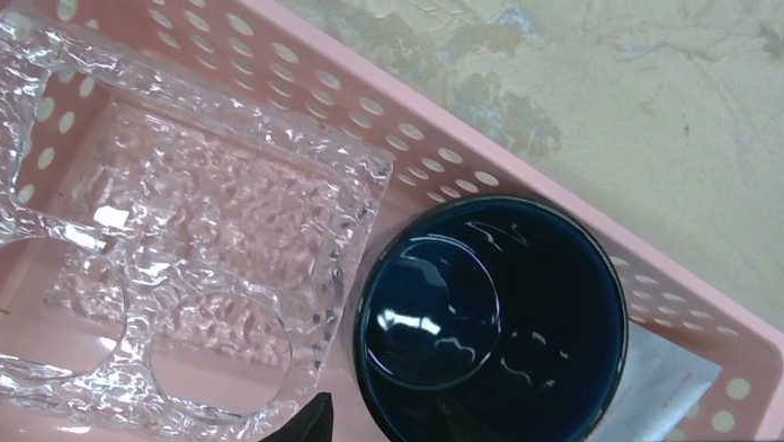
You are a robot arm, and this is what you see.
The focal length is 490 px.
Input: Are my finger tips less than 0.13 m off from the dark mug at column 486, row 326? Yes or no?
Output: yes
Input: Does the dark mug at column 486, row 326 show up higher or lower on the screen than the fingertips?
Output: higher
